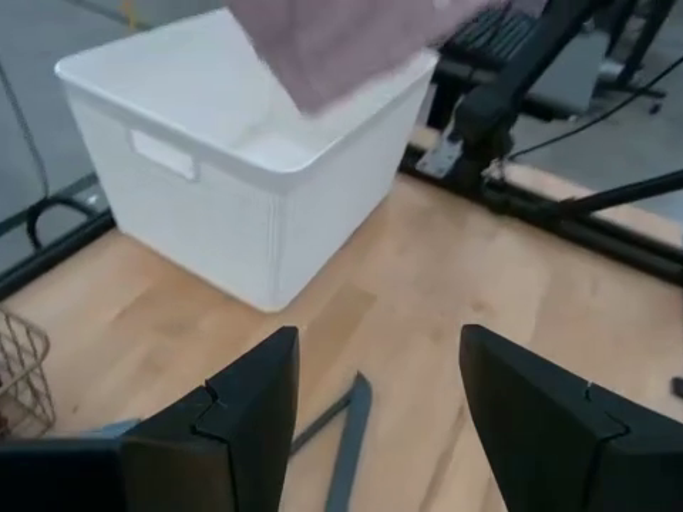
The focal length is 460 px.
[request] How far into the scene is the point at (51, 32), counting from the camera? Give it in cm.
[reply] 308.7 centimeters
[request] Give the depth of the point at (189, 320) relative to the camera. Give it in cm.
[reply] 52.1 centimeters
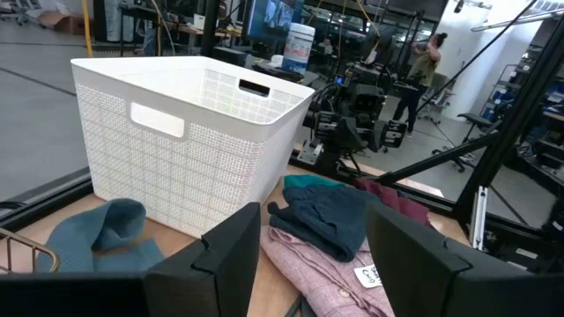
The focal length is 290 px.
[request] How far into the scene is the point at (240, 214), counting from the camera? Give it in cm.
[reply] 9.4 centimeters
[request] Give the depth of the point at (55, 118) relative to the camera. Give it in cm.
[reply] 259.3 centimeters
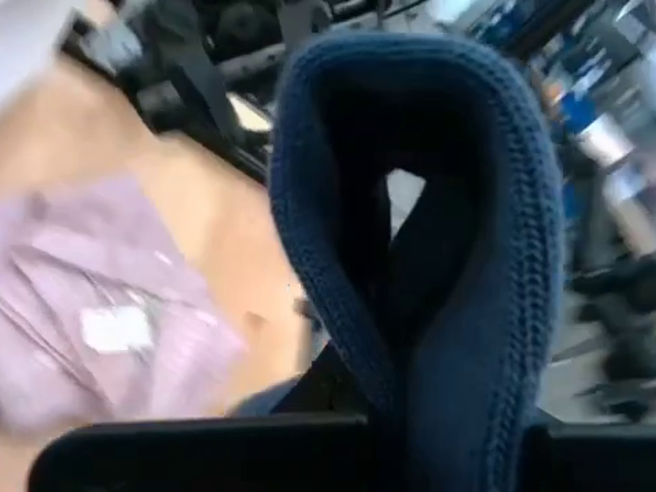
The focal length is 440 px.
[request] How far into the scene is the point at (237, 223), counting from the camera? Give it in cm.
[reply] 66.9 centimeters
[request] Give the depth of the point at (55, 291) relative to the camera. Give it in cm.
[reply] 39.1 centimeters
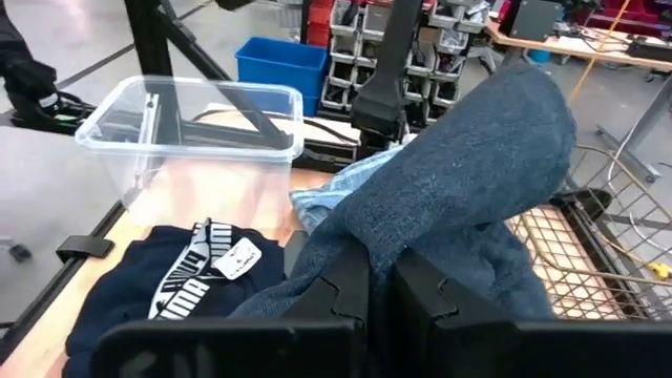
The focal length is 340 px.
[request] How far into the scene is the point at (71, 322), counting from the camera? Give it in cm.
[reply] 36.5 centimeters
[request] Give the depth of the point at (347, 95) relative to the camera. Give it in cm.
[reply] 225.7 centimeters
